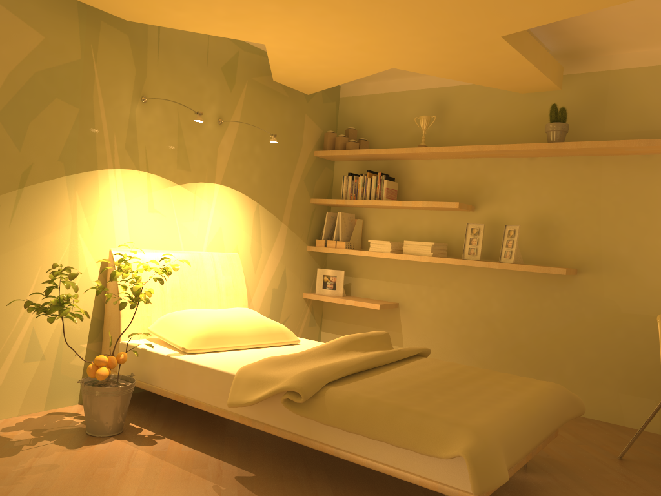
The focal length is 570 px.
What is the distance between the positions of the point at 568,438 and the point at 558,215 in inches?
58.0

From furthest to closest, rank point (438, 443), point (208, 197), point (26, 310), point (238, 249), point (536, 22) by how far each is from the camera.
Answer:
point (238, 249)
point (208, 197)
point (26, 310)
point (536, 22)
point (438, 443)

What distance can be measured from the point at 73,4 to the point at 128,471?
238 centimetres

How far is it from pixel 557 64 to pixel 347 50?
141 centimetres

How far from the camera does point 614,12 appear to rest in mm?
3134

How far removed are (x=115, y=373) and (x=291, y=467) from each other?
122 cm

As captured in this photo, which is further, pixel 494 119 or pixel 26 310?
pixel 494 119

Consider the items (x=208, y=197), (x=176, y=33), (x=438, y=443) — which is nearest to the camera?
(x=438, y=443)

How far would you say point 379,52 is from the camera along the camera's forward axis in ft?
11.0

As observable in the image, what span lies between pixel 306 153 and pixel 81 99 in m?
1.99

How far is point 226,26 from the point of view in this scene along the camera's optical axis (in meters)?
3.12

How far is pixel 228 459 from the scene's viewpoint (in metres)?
2.62

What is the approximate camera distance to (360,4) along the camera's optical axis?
270 cm

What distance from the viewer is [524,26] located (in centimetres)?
280

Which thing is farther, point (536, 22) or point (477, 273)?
point (477, 273)

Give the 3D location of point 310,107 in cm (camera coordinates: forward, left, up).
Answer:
(474, 16, 116)

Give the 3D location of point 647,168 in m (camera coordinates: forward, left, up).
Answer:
(3.63, -2.01, 0.51)

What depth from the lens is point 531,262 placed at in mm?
4030

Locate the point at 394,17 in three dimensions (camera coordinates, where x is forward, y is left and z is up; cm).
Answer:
(282, -31, 113)

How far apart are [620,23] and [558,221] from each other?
4.23 ft

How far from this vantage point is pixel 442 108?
4.47 meters

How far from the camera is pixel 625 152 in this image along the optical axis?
3.62 meters

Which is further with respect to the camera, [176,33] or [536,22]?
[176,33]
